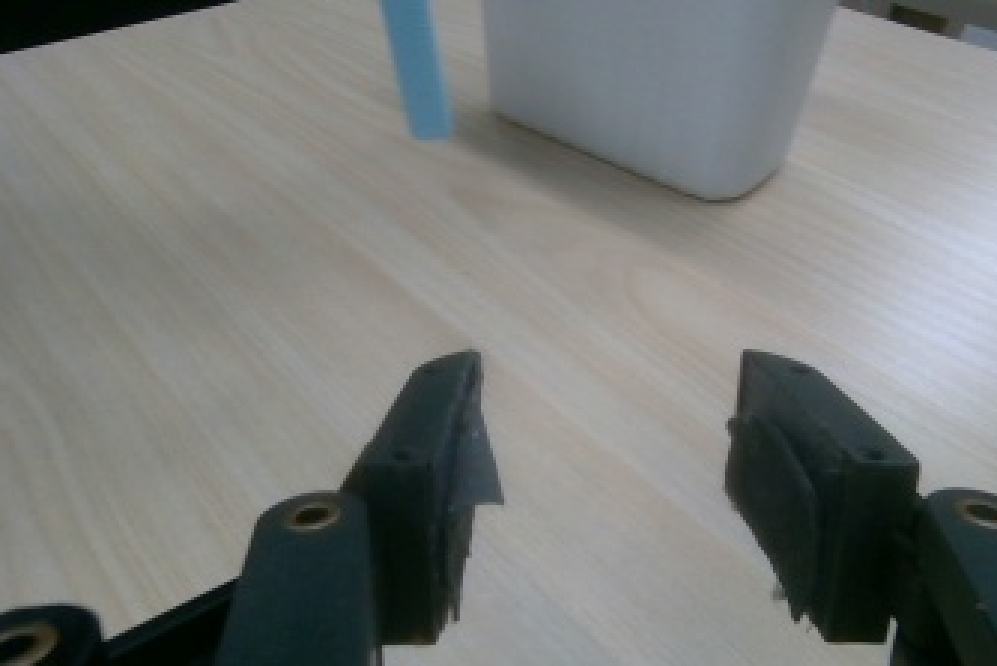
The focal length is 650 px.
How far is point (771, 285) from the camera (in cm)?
23.3
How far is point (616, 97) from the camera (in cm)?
26.0
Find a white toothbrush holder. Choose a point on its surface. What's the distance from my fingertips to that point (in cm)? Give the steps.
Where the fingertips would meet: at (601, 408), depth ≈ 11.2 cm
White toothbrush holder: at (664, 82), depth ≈ 24.3 cm
Ahead = object depth - fingertip depth = 24.3 - 11.2 = 13.1 cm
Right of the fingertips ≈ 3.4 cm
Down from the fingertips ≈ -11.3 cm
Straight-line distance = √(ahead² + right² + down²) = √(13.1² + 3.4² + (-11.3)²) = 17.6 cm
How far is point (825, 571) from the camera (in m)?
0.07
